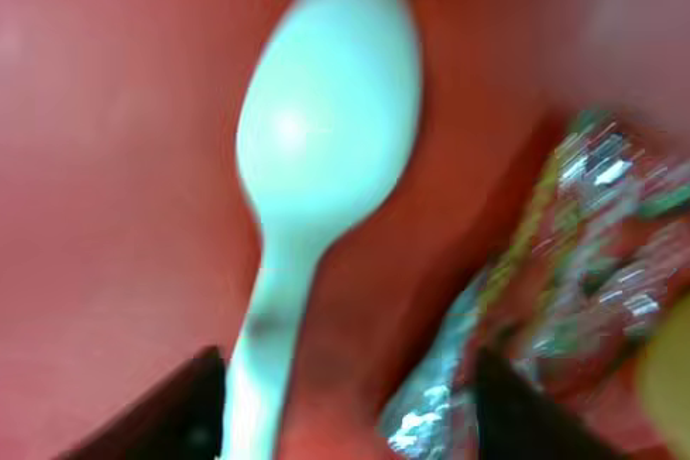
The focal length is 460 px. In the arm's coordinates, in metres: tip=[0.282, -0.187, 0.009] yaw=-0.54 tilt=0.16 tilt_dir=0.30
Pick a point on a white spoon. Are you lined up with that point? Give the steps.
White spoon: at (322, 107)
Where the gripper would land: (341, 321)
Gap right in the picture ≈ -0.004 m
Gap up in the picture ≈ 0.052 m
Picture right, in the arm's axes = (cos(yaw), sin(yaw)) = (cos(-0.54), sin(-0.54)) = (0.858, -0.514)
Picture up, in the arm's axes = (-sin(yaw), cos(yaw)) = (0.514, 0.858)
Move = gap right × picture right + gap up × picture up = -0.004 × (0.858, -0.514) + 0.052 × (0.514, 0.858) = (0.023, 0.047) m
Goal = tip + move = (0.282, -0.187) + (0.023, 0.047) = (0.305, -0.140) m
Distance to move = √(0.023² + 0.047²) = 0.052 m
Lined up (within 0.02 m)? 0.052 ≥ 0.02, so no
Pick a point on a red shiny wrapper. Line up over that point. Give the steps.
Red shiny wrapper: at (593, 234)
Where the gripper would land: (341, 321)
Gap right in the picture ≈ 0.058 m
Gap up in the picture ≈ 0.022 m
Picture right, in the arm's axes = (cos(yaw), sin(yaw)) = (cos(-0.54), sin(-0.54)) = (0.858, -0.514)
Picture up, in the arm's axes = (-sin(yaw), cos(yaw)) = (0.514, 0.858)
Move = gap right × picture right + gap up × picture up = 0.058 × (0.858, -0.514) + 0.022 × (0.514, 0.858) = (0.061, -0.011) m
Goal = tip + move = (0.282, -0.187) + (0.061, -0.011) = (0.343, -0.198) m
Distance to move = √(0.061² + (-0.011)²) = 0.062 m
Lined up already (within 0.02 m)? 0.062 ≥ 0.02, so no
